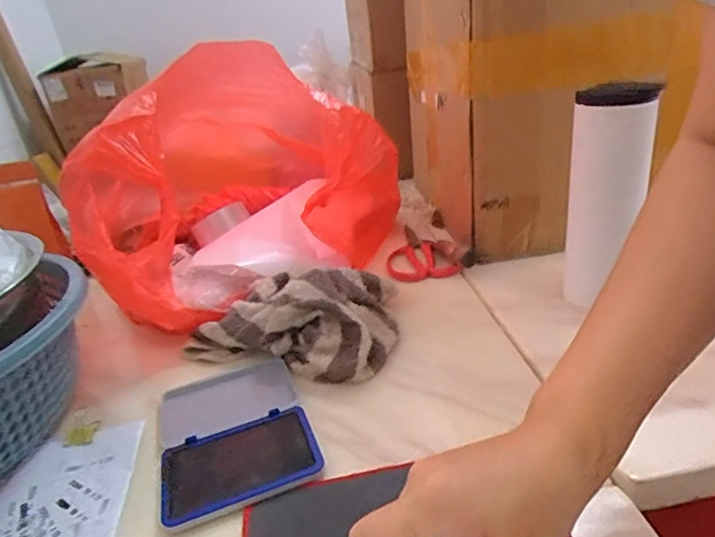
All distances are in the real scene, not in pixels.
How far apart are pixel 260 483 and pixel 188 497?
0.052 m

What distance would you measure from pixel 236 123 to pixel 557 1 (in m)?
0.526

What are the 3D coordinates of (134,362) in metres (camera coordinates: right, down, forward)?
(-0.246, 0.103, 0.560)

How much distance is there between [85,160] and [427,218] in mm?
485

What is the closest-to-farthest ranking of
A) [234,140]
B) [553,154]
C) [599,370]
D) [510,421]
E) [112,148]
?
1. [599,370]
2. [510,421]
3. [112,148]
4. [553,154]
5. [234,140]

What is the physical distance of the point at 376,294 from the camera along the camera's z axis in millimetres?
562

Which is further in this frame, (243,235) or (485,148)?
(243,235)

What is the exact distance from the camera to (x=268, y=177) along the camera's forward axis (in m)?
0.902

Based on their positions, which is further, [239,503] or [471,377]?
[471,377]

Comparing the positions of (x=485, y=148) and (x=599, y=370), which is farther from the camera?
(x=485, y=148)

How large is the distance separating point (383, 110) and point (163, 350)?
633mm

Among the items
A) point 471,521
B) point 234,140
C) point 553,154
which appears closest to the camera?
point 471,521

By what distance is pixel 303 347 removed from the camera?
51.0cm

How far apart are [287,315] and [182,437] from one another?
14.2cm

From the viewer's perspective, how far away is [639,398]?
0.265 m

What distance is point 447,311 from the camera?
57.8 centimetres

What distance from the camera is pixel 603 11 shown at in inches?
20.73

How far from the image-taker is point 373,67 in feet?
3.160

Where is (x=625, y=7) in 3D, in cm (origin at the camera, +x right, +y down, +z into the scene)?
(27.8, -27.0, 52.7)

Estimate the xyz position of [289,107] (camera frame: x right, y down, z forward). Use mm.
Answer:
(-107, -252, 799)

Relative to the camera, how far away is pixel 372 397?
46.0 centimetres

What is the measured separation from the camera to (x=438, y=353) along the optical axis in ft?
1.664

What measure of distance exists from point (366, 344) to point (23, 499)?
0.301m
